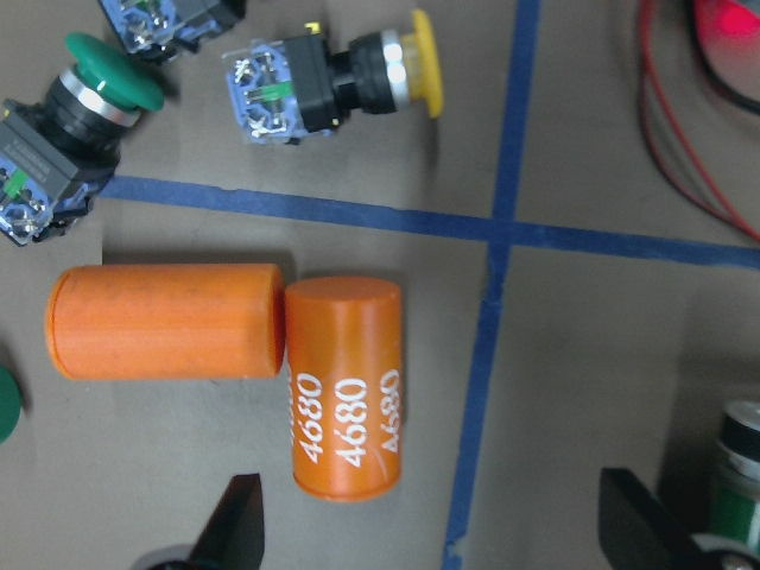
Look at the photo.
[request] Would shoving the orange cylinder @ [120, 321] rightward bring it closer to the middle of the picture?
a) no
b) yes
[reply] b) yes
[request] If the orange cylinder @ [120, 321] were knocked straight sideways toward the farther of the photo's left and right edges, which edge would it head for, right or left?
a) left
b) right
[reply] b) right
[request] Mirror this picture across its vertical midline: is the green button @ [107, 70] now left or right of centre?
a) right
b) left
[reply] a) right
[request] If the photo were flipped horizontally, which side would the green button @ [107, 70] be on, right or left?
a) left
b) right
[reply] b) right
